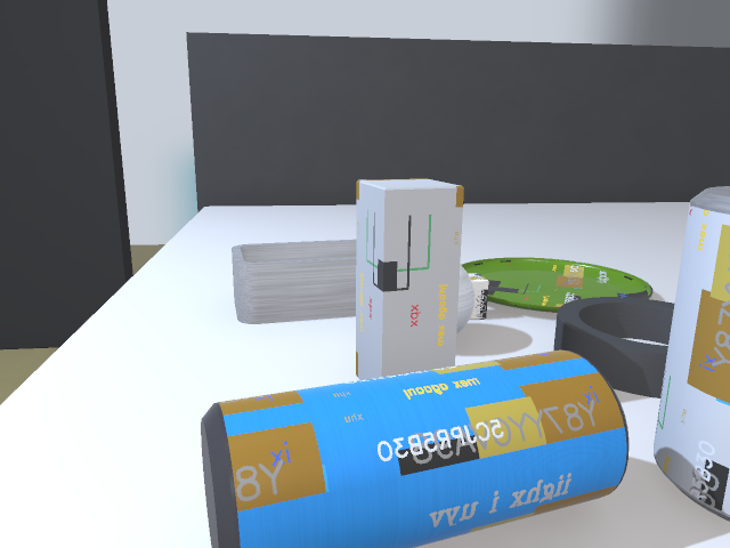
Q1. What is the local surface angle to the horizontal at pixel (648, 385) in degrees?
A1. 90°.

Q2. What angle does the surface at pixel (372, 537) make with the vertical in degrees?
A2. 11°.

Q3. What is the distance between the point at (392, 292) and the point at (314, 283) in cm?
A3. 14.2 centimetres.

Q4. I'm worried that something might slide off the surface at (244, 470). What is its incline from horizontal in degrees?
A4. 44°.

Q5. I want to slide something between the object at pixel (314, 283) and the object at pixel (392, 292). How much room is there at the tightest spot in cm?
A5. 9.5 centimetres.

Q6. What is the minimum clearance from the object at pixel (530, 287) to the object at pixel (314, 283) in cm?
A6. 5.9 centimetres.

